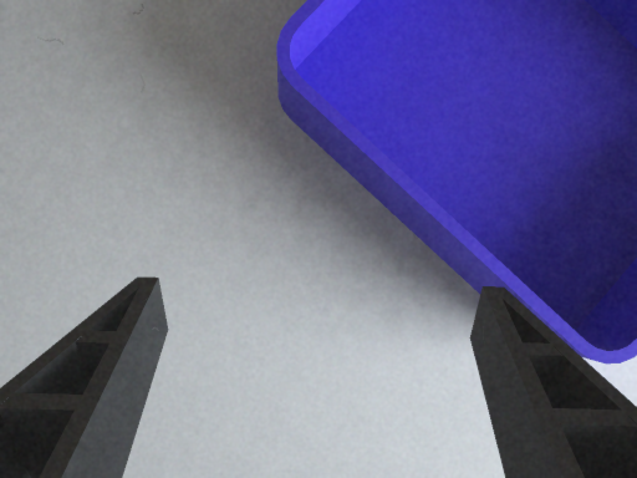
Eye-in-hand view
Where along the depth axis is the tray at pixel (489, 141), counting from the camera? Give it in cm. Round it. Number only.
21

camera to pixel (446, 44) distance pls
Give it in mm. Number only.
214

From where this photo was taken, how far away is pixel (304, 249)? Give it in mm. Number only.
209

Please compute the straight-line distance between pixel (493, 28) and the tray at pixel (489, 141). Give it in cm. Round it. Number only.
5

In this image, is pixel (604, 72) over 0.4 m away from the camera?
No.

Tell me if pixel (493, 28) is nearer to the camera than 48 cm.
Yes.

